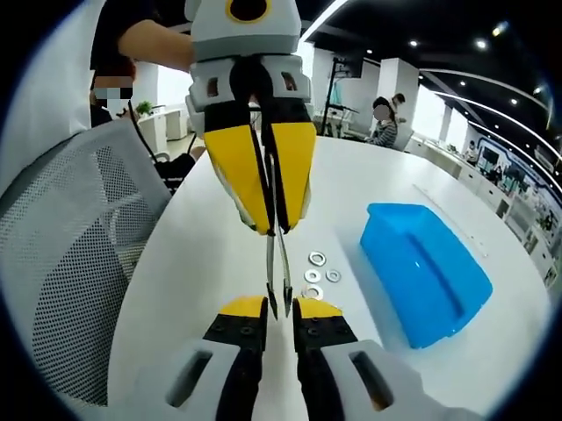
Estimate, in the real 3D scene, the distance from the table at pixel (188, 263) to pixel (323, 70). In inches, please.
186.8in
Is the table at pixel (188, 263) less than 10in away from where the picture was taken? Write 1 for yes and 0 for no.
1
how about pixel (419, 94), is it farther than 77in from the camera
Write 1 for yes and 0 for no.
1
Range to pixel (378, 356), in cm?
4.5cm
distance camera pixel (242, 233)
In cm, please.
21.3cm
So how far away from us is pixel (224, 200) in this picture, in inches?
10.5in
